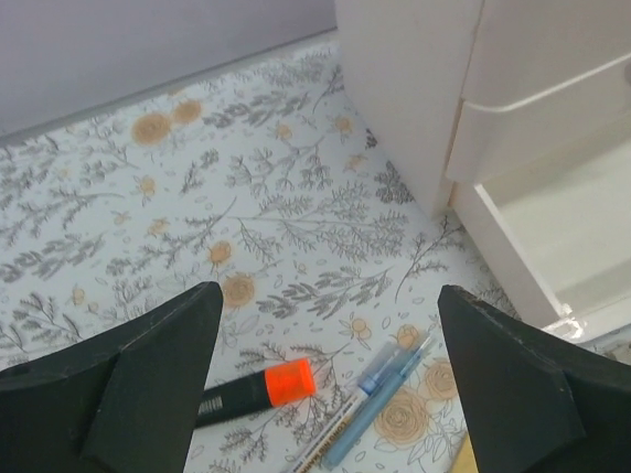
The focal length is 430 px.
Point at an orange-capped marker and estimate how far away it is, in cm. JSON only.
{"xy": [287, 383], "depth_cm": 31.2}
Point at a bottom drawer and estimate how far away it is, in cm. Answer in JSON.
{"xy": [583, 232], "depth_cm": 34.8}
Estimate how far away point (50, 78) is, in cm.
43.5
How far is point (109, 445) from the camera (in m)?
0.08
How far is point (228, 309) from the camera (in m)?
0.35
